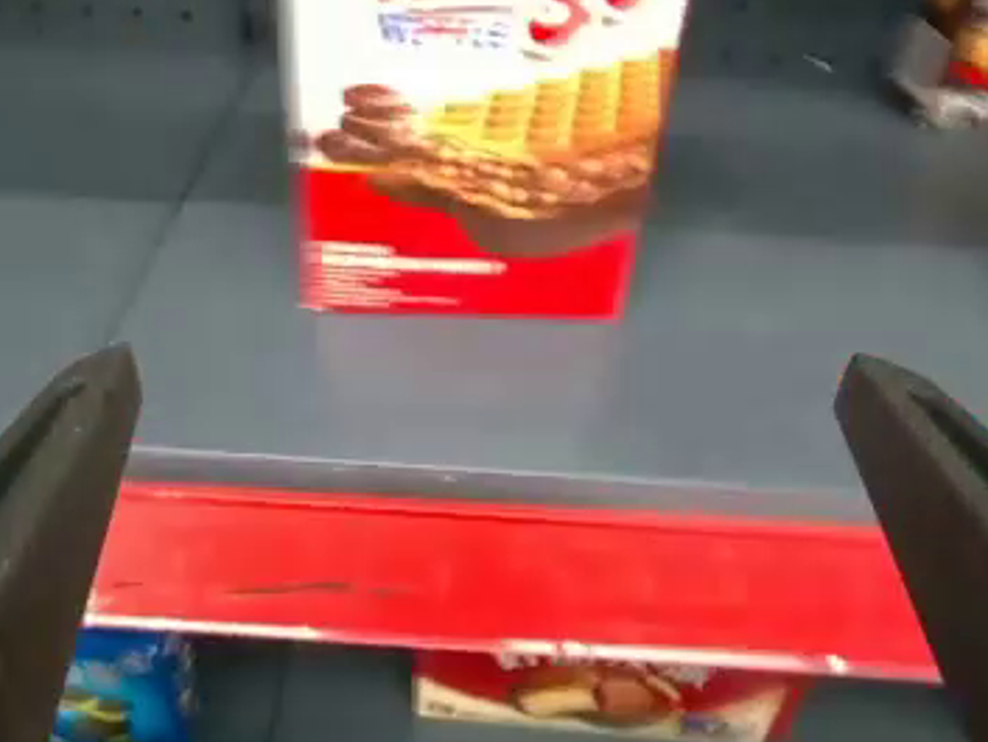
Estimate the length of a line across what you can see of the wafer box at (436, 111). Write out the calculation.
Actual size ~ 10.3 cm
Opposite edges: (286, 111), (667, 111)
Size in the image = 667 - 286 = 381 px
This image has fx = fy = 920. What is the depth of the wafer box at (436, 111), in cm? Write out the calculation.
Distance = focal length * actual size / size in the image = 920 * 10.3 / 381 = 24.9 cm
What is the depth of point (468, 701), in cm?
66.0
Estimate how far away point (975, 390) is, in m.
0.275
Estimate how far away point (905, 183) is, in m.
0.382
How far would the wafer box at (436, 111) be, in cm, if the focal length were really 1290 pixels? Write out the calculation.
Distance = focal length * actual size / size in the image = 1290 * 10.3 / 381 = 34.9 cm
